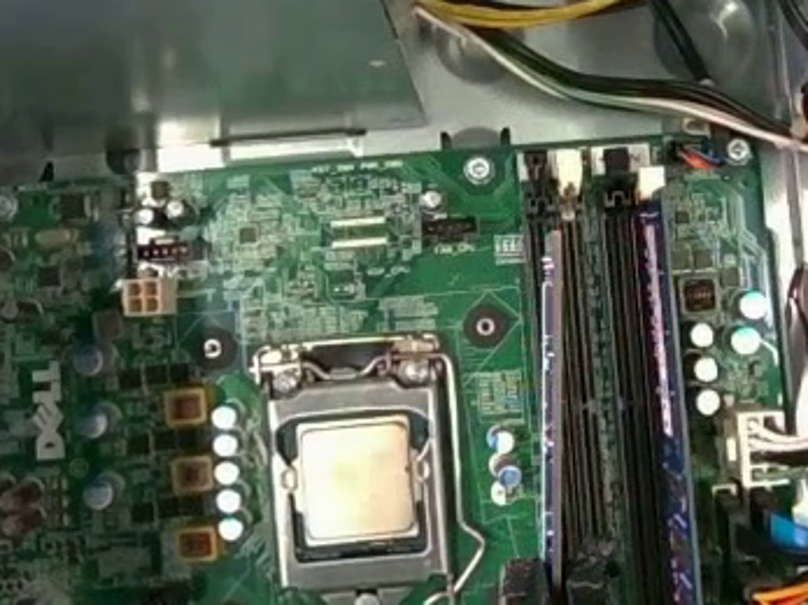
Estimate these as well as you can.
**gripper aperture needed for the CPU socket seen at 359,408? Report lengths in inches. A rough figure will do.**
roughly 2 in

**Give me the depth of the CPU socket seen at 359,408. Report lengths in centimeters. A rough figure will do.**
25 cm or so.

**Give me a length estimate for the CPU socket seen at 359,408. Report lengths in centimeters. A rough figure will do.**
Maybe 7 cm.

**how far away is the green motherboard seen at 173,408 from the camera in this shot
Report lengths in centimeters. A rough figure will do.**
Roughly 24 cm from the viewpoint.

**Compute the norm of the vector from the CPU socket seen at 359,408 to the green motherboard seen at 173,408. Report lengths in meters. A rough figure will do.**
Estimated: 0.05 m.

